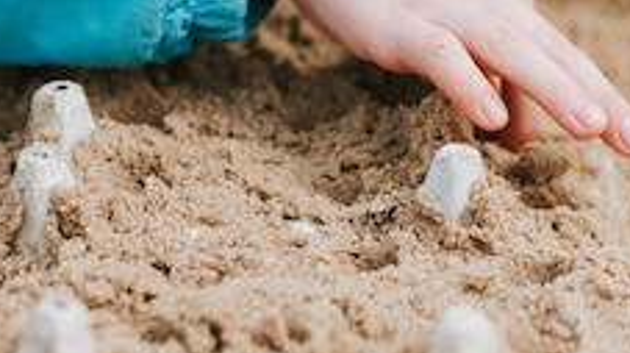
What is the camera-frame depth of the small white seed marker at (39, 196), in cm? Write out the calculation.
Edges: (60, 154), (18, 244)
True size across the view ≈ 2.7 cm
Size in pixels = √((60 − 18)² + (244 − 154)²) = 99 px
Focal length ≈ 3400 px
Distance from the camera = focal length × true size / size in pixels = 3400 × 2.7 / 99 = 92.7 cm
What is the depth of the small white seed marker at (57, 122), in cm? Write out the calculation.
Edges: (65, 79), (65, 155)
True size across the view ≈ 2.2 cm
Size in pixels = 155 − 79 = 76 px
Distance from the camera = focal length × true size / size in pixels = 3400 × 2.2 / 76 = 98.4 cm
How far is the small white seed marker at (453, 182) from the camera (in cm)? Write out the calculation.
Edges: (473, 146), (438, 212)
True size across the view ≈ 2.1 cm
Size in pixels = √((473 − 438)² + (212 − 146)²) = 75 px
Distance from the camera = focal length × true size / size in pixels = 3400 × 2.1 / 75 = 95.2 cm
